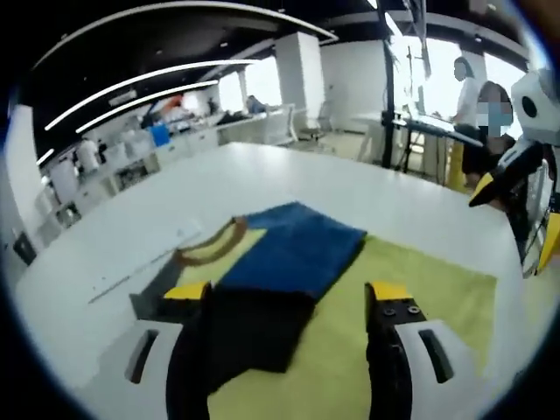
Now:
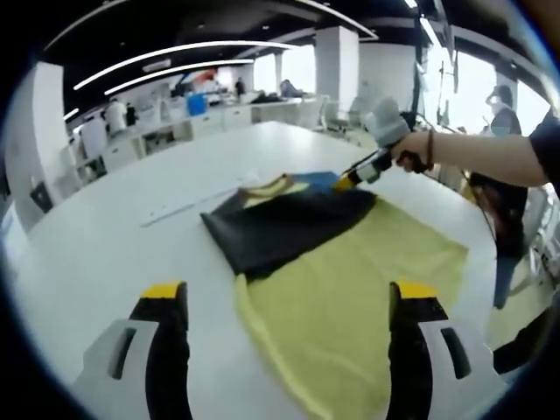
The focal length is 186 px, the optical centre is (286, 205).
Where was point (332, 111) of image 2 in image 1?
[301, 120]
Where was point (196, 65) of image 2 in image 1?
[161, 93]
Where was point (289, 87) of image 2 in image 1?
[254, 103]
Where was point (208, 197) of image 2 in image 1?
[145, 264]
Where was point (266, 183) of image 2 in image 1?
[209, 237]
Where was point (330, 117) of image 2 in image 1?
[299, 127]
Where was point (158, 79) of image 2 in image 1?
[127, 111]
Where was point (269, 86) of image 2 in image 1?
[235, 104]
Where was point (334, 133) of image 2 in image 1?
[305, 143]
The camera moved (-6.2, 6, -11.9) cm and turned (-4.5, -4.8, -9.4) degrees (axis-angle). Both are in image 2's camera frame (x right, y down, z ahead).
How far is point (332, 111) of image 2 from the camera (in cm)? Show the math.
In image 1: (301, 120)
Lens distortion: too large to triangulate
Depth by eye ≈ 317.1 cm
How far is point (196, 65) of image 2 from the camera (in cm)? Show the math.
In image 1: (161, 93)
Lens distortion: too large to triangulate
Depth by eye ≈ 421.5 cm
